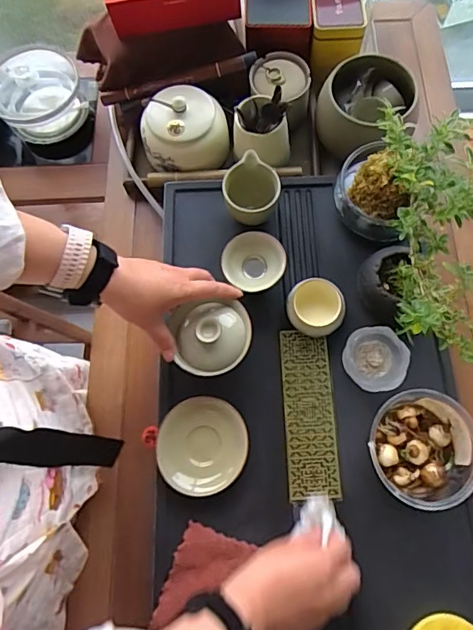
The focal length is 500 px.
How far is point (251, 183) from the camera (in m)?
0.641
